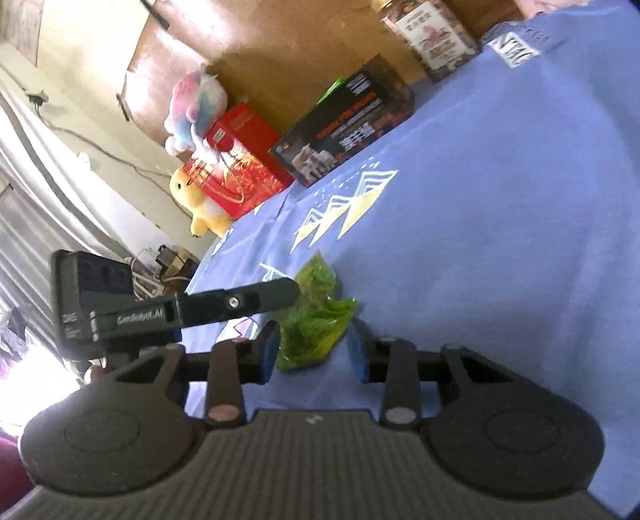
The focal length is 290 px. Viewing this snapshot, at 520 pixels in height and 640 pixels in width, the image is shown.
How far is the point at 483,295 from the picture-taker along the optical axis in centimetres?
11.5

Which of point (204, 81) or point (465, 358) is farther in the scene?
point (204, 81)

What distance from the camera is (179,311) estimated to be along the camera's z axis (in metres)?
0.14

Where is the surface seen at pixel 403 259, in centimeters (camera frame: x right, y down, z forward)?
(5.6, 0.2, 17.5)

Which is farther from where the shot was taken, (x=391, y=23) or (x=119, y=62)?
(x=119, y=62)

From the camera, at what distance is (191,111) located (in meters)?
0.49

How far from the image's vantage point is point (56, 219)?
3.452 feet

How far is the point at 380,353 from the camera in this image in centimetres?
9.4

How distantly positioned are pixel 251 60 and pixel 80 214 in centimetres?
101.0

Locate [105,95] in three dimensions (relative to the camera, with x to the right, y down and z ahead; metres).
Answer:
(-0.659, -0.511, 0.674)

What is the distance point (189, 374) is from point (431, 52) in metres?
0.45

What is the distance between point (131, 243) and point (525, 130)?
122.8cm

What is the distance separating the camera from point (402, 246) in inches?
7.18

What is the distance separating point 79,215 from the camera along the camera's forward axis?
3.213ft

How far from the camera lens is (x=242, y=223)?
0.65 meters

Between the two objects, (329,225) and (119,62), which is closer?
(329,225)

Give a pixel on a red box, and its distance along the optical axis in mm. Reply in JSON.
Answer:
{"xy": [236, 159], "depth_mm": 572}

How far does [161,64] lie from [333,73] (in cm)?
44.0
